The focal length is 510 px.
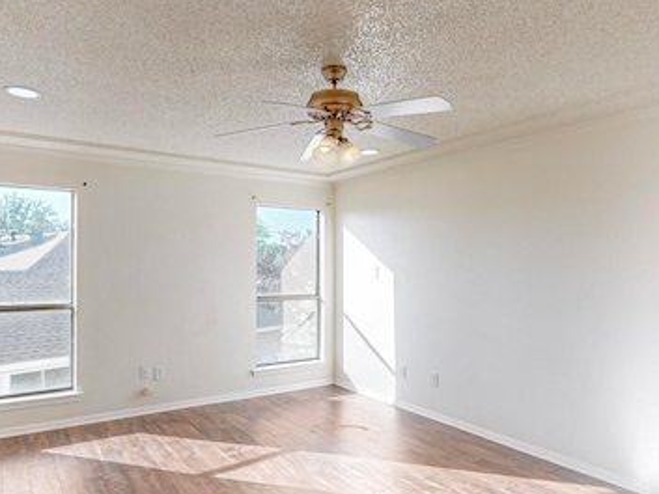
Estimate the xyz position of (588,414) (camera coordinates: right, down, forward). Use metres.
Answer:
(1.85, 1.20, 3.50)

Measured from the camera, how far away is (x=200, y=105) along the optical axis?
3440mm

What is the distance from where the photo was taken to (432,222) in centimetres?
485

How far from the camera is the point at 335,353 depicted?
6208 millimetres

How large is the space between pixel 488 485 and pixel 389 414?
169 cm

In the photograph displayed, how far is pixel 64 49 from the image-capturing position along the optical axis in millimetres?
2607

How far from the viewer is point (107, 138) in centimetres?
438

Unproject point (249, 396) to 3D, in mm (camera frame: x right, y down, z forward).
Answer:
(-867, 1646, 5569)

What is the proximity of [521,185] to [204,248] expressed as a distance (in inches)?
126

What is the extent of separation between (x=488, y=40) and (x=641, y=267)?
6.28 ft

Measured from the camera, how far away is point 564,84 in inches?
116

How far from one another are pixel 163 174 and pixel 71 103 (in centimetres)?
173

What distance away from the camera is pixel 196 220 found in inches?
211

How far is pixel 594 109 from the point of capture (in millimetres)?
3325

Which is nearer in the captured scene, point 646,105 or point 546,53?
point 546,53

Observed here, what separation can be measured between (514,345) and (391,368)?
5.27 ft

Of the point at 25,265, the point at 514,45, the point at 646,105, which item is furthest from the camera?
the point at 25,265

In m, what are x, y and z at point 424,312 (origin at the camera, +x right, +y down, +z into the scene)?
(0.94, 0.65, 4.91)

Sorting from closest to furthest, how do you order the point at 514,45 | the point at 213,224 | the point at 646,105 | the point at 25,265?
the point at 514,45
the point at 646,105
the point at 25,265
the point at 213,224

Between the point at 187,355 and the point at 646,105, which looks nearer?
the point at 646,105

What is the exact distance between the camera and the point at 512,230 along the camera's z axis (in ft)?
13.4

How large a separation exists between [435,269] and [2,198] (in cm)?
388

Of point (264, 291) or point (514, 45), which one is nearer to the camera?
point (514, 45)
